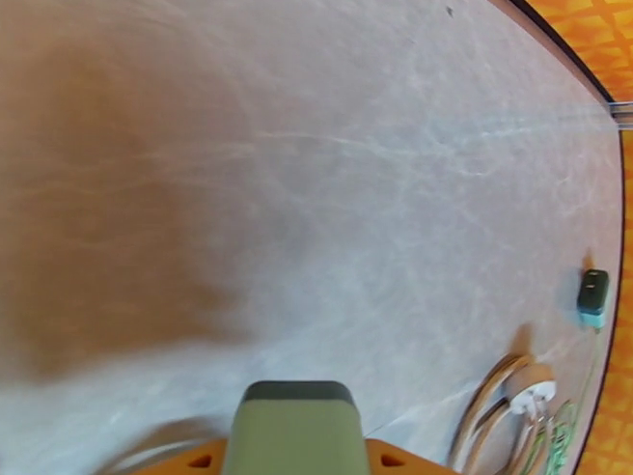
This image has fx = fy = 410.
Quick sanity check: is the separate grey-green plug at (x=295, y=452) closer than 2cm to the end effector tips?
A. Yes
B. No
B. No
